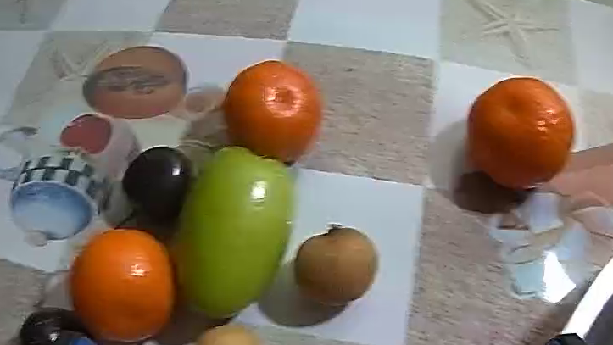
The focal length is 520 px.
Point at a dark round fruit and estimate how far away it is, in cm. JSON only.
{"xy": [155, 181], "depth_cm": 17.9}
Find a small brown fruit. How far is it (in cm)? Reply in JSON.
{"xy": [339, 262], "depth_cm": 15.7}
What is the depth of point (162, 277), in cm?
15.5
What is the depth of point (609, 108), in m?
0.203
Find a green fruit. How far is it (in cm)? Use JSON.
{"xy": [231, 242], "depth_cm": 15.3}
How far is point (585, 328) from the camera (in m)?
0.131
